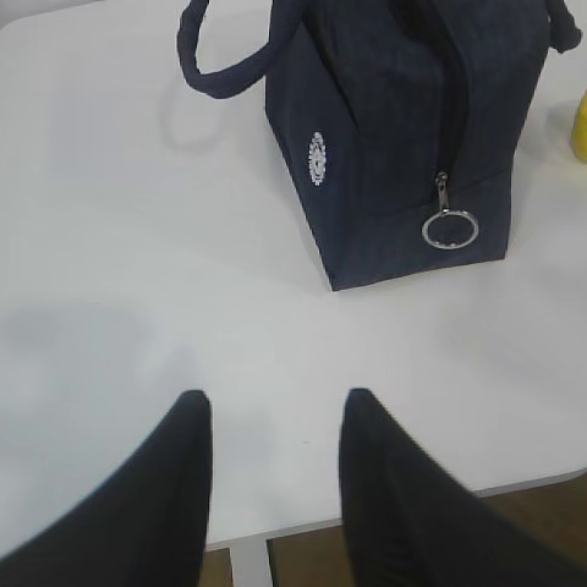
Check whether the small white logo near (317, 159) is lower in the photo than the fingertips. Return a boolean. False.
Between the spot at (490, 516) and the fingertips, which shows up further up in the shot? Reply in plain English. The fingertips are further up in the shot.
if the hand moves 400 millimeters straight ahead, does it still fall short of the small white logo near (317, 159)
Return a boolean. False
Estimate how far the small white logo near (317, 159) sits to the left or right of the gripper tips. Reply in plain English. The side-to-side move that centers the gripper on the small white logo near (317, 159) is 32 millimeters to the right.
